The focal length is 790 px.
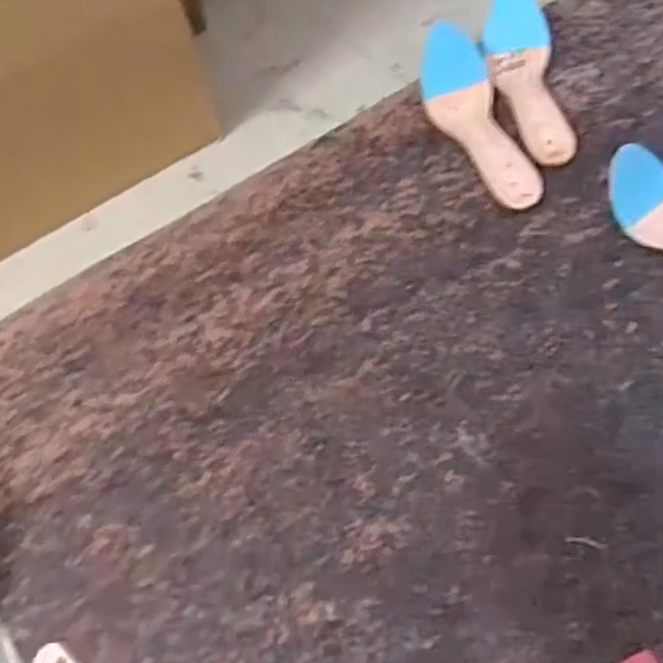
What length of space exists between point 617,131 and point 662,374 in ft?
0.924

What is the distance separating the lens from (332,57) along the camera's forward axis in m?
0.875

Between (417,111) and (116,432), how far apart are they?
43.8 cm

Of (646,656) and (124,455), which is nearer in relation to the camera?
(646,656)

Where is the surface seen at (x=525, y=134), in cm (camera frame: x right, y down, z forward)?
(20.1, -20.4, 78.5)

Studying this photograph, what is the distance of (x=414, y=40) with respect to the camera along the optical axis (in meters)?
0.873

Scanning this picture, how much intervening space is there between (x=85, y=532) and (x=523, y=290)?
1.340 feet

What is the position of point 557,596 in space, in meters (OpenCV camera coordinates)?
(0.163, 0.189, 0.576)

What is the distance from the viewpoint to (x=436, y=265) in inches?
28.80

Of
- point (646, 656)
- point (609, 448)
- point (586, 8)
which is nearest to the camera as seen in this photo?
point (646, 656)

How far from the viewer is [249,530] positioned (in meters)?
0.632

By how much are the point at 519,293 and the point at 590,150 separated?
0.639ft

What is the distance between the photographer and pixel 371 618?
1.936 feet

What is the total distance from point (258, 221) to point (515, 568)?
396mm

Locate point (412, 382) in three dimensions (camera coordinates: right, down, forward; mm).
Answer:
(70, 42, 676)

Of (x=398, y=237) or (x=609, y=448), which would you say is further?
(x=398, y=237)

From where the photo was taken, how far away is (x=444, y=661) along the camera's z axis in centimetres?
56.9

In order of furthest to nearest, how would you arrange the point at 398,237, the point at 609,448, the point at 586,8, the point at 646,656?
the point at 586,8 > the point at 398,237 > the point at 609,448 > the point at 646,656

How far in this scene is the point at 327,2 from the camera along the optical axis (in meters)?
0.968

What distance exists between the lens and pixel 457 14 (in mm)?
938

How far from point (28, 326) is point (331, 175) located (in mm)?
313

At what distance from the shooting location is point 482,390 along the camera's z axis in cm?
66.3
